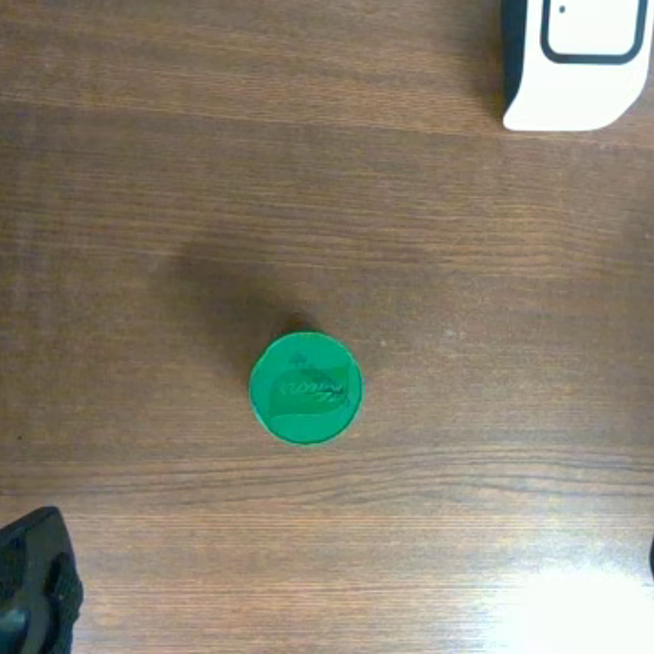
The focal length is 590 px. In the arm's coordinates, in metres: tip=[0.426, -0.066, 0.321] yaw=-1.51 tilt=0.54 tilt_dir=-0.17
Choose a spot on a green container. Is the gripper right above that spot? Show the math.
Green container: pixel (306, 384)
Where the gripper would land: (305, 414)
Gap right in the picture ≈ 0.000 m
Gap up in the picture ≈ 0.017 m
Picture right, in the arm's axes = (cos(yaw), sin(yaw)) = (cos(-1.51), sin(-1.51)) = (0.061, -0.998)
Picture up, in the arm's axes = (-sin(yaw), cos(yaw)) = (0.998, 0.061)
Move = gap right * picture right + gap up * picture up = 0.000 * (0.061, -0.998) + 0.017 * (0.998, 0.061) = (0.017, 0.001) m
Goal = tip + move = (0.426, -0.066) + (0.017, 0.001) = (0.443, -0.065) m
Distance to move = sqrt(0.017^2 + 0.001^2) = 0.017 m
Lined up (within 0.02 m)? 0.017 < 0.02, so yes
